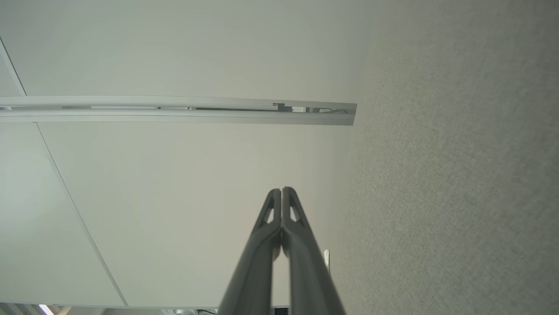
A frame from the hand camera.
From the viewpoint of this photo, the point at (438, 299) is 0.151m away.
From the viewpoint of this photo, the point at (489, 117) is 0.123m away.
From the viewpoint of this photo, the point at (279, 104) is 0.647m away.
